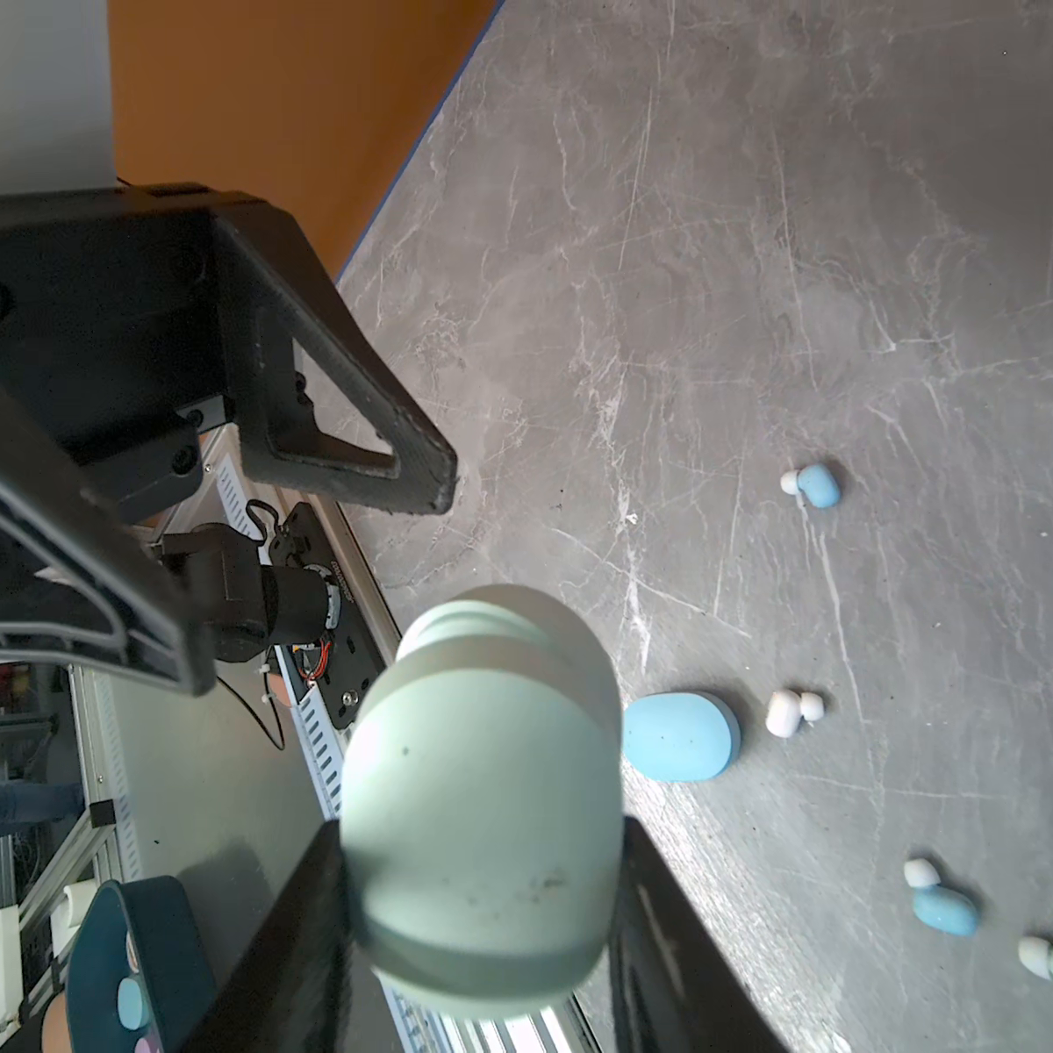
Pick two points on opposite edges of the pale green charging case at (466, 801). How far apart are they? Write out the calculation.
Actual span ≈ 3.9 cm
Endpoints: (341, 803), (622, 800)
Span in the image = sqrt((622 - 341)^2 + (803 - 800)^2) = 281 px
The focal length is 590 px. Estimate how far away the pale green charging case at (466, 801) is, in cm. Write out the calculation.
Distance from the camera = focal length * actual span / span in the image = 590 * 3.9 / 281 = 8.2 cm
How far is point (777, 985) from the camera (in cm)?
28.0
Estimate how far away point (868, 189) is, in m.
0.306
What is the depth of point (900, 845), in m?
0.260
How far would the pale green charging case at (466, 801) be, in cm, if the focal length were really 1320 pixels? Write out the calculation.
Distance from the camera = focal length * actual span / span in the image = 1320 * 3.9 / 281 = 18.3 cm
